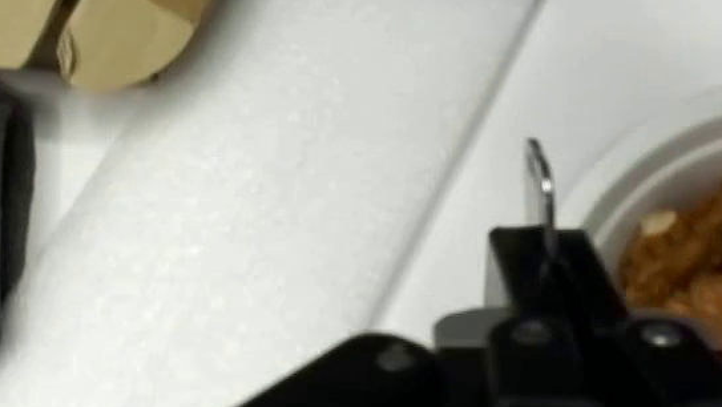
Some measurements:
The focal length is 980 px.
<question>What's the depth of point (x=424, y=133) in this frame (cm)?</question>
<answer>approximately 33 cm</answer>
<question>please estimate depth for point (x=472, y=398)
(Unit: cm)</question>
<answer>approximately 12 cm</answer>
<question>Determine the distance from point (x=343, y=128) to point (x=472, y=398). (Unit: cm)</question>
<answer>approximately 22 cm</answer>
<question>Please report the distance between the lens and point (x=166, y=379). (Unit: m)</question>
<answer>approximately 0.30 m</answer>
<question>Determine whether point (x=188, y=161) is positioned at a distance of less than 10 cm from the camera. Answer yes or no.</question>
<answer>no</answer>
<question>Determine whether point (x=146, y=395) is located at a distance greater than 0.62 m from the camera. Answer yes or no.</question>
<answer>no</answer>
